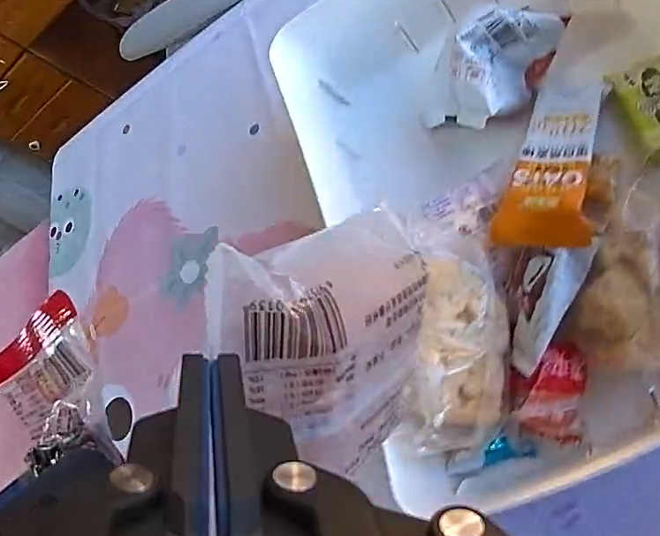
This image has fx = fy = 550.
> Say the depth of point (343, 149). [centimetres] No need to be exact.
37 centimeters.
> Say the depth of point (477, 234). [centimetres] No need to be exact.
28 centimeters.
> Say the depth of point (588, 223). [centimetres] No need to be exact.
24 centimeters.
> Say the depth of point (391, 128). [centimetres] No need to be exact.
38 centimeters.
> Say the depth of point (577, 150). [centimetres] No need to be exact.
26 centimeters.
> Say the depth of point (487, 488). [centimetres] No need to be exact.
27 centimeters.
